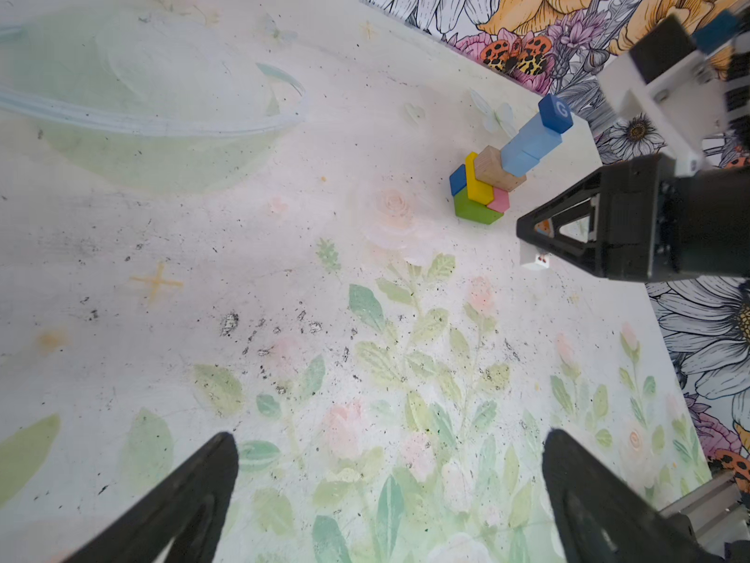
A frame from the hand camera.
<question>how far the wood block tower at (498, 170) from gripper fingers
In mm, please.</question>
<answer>Close to 355 millimeters.</answer>
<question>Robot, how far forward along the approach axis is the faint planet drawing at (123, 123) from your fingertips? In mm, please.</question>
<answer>Roughly 230 millimeters.</answer>
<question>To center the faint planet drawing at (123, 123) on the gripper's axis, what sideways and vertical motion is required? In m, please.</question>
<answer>It's 0.222 meters to the left and 0.073 meters up.</answer>
